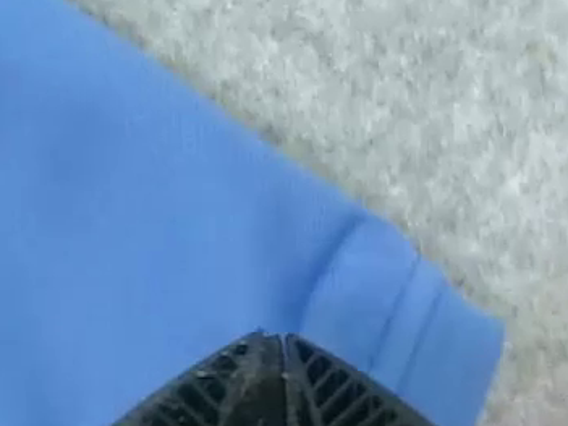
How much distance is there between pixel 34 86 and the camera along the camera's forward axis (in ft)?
0.477

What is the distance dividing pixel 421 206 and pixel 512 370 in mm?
46

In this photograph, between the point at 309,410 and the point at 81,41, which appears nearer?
the point at 309,410

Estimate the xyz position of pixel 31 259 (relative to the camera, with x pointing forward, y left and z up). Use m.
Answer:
(0.149, 0.050, -0.009)

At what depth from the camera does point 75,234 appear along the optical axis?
14.9cm

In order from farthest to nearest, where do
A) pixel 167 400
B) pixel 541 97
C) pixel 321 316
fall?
pixel 541 97 → pixel 321 316 → pixel 167 400

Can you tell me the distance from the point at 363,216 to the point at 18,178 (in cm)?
6.8

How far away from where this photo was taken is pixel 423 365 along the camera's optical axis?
14.2cm

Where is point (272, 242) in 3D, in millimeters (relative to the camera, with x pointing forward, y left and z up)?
(146, 2, -6)

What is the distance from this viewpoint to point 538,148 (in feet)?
0.536

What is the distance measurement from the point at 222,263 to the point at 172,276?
10 millimetres

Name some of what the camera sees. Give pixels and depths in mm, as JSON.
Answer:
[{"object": "blue sleeve", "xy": [379, 316], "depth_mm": 141}]

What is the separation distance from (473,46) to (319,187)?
46mm

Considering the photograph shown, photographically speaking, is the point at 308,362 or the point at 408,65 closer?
the point at 308,362

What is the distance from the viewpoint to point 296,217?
0.478ft

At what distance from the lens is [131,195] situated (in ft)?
0.489

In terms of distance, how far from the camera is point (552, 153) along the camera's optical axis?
0.539 ft

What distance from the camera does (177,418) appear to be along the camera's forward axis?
0.110m
